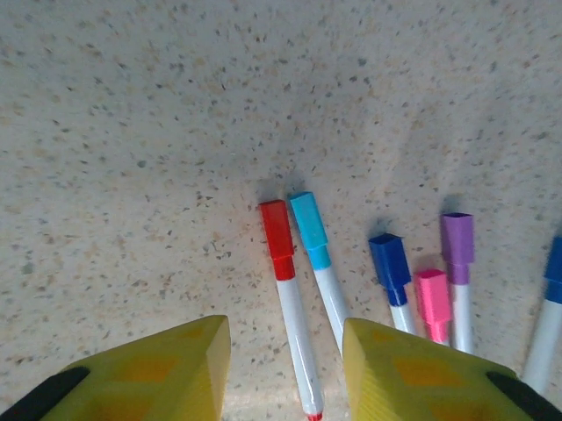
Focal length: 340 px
Q1. I'm trying to figure out which is closer to the gripper's fingertips, the pink cap at 432,288 or the red cap at 274,210. Which is it?
A1. red cap

Q2. Direction in the image for moving the light blue cap at 303,203 to the pink cap at 432,288? Answer up or down.
A2. down

Q3. Which sideways direction is toward the dark blue cap at 387,249 for the gripper, left or right?
A3. right

